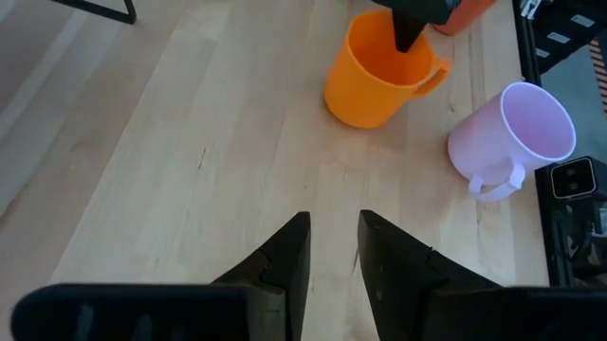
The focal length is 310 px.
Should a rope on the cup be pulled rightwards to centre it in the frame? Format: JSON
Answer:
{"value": "no"}
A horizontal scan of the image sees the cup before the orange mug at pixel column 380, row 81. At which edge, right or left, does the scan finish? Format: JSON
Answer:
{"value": "left"}
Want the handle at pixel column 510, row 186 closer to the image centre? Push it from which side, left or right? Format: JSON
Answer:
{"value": "right"}
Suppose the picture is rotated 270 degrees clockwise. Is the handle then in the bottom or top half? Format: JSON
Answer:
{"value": "top"}
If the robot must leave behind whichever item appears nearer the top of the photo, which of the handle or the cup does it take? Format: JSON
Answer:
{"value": "the handle"}
